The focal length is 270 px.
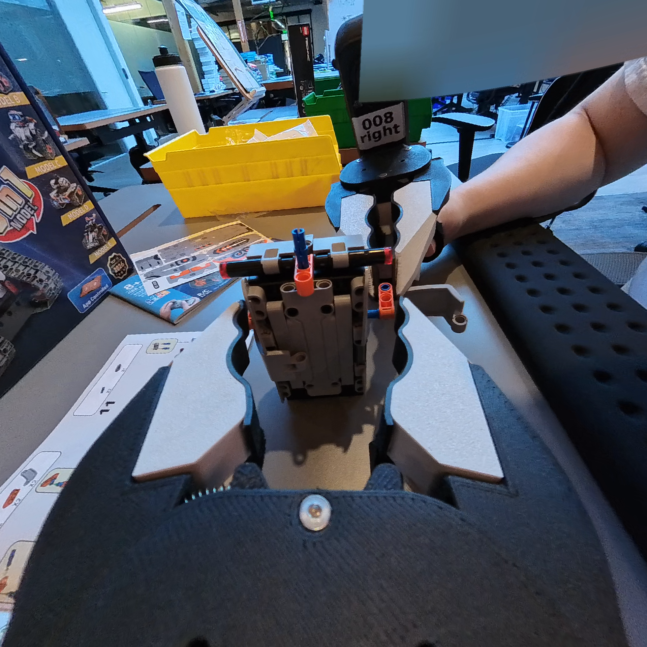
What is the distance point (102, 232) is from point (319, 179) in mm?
300

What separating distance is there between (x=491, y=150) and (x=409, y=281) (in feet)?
13.46

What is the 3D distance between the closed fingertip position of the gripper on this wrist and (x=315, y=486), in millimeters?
108

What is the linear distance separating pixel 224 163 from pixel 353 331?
0.40 meters

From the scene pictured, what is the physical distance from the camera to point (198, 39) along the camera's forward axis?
410.4 cm

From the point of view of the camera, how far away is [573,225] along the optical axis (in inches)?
68.73

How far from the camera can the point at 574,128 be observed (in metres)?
0.30

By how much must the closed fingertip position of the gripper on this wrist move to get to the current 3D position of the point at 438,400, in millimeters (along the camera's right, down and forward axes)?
(33, 36, -76)

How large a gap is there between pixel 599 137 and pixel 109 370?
0.54m

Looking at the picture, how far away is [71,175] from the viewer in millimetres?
273

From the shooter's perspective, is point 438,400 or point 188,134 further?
point 188,134

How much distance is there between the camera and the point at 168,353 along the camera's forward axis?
241 millimetres

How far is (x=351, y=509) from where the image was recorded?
51 mm

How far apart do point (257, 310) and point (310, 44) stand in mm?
1252

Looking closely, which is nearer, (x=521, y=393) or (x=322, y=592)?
(x=322, y=592)

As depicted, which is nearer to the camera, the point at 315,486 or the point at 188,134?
the point at 315,486

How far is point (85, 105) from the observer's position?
4.37 m

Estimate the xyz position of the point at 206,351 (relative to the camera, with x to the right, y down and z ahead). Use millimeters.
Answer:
(-41, 10, 96)

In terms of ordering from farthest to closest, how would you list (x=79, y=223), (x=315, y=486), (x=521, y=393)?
(x=79, y=223)
(x=521, y=393)
(x=315, y=486)

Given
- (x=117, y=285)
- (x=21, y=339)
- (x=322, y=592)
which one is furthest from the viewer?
(x=117, y=285)

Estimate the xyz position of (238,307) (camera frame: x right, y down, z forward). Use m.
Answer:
(-0.038, -0.007, 0.121)

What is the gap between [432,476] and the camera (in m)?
0.06

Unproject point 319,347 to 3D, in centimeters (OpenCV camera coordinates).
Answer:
(-0.2, 1.3, 14.4)

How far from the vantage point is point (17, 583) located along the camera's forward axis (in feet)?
0.43

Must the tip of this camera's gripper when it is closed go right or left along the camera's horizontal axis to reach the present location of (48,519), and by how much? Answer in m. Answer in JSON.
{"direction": "left", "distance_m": 0.053}

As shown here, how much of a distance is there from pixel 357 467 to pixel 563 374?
0.15m

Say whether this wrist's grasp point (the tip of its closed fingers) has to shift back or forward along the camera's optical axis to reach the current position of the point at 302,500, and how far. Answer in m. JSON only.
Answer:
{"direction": "back", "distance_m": 0.101}
